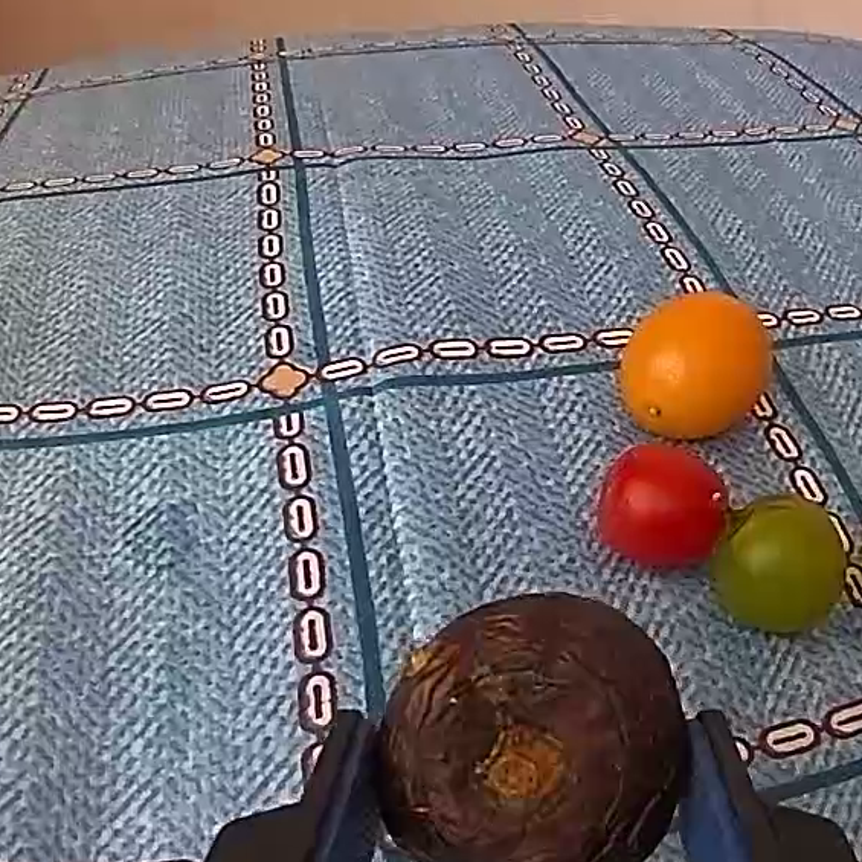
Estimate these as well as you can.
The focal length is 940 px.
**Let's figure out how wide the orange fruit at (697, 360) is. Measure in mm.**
41

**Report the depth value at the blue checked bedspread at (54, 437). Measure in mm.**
220

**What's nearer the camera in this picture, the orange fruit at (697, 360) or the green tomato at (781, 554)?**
green tomato

